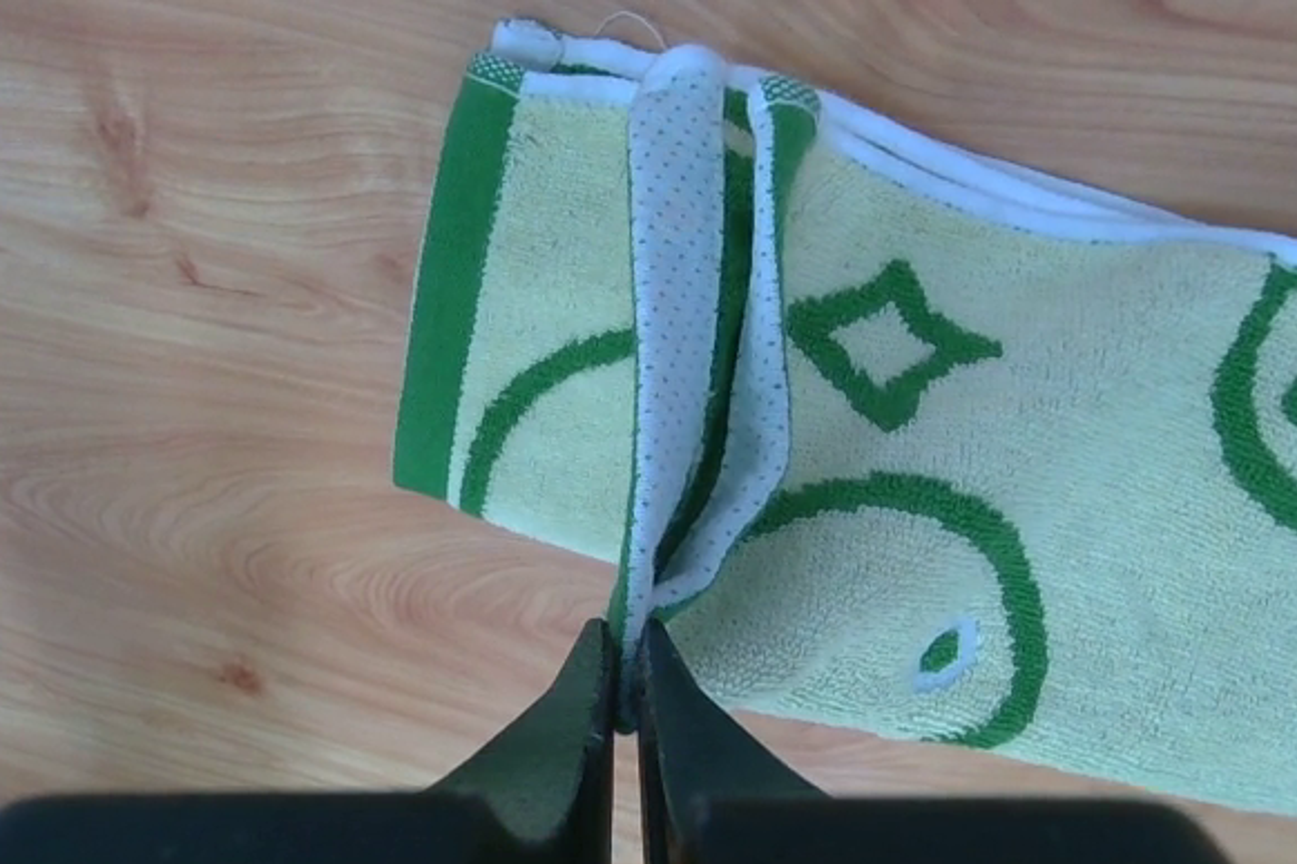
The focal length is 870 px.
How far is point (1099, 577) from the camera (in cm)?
21.6
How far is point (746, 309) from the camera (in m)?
0.168
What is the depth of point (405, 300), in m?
0.227
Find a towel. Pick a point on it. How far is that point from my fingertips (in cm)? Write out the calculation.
Where the fingertips would meet: pixel (629, 650), depth: about 14.9 cm
Towel: pixel (965, 447), depth: about 21.0 cm
Forward = object depth - fingertip depth = 21.0 - 14.9 = 6.1 cm
Right of the fingertips: about 8.1 cm
Down from the fingertips: about -4.1 cm
Distance = sqrt(forward^2 + right^2 + down^2) = sqrt(6.1^2 + 8.1^2 + (-4.1)^2) = 10.9 cm
